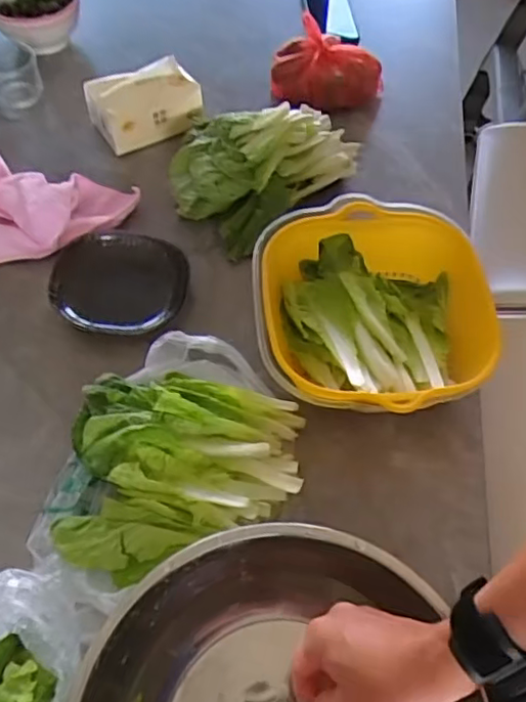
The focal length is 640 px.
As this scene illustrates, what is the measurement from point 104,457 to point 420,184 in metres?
0.551

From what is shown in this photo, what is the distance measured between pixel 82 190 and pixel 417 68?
56.0 centimetres

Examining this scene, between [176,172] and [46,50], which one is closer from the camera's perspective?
[176,172]

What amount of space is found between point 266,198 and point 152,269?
16.0 cm

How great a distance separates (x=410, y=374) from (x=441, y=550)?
0.167 metres

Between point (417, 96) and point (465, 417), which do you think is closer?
point (465, 417)

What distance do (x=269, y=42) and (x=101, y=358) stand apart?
0.604 meters

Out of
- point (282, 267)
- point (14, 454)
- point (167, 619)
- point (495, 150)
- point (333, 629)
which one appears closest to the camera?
point (333, 629)

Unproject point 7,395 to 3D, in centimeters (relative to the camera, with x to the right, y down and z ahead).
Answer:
(-26.3, 4.6, 66.9)

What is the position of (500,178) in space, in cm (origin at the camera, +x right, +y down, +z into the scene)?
(51.9, -37.6, 139.2)

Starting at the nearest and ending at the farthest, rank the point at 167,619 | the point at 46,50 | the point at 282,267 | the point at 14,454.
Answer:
the point at 167,619 < the point at 14,454 < the point at 282,267 < the point at 46,50

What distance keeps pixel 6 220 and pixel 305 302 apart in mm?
352

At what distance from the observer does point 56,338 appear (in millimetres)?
700

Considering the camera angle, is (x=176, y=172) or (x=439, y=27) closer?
(x=176, y=172)

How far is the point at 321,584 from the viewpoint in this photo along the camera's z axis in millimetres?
543

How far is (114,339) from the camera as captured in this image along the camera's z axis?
0.703 m

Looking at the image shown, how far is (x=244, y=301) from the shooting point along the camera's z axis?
0.735 m

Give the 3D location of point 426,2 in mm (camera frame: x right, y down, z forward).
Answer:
(268, -571, 1053)

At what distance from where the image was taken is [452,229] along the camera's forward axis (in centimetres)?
67.1

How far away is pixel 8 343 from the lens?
0.698m

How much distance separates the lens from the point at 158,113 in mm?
839

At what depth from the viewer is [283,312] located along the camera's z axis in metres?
0.673

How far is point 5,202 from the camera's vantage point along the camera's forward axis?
2.403 ft
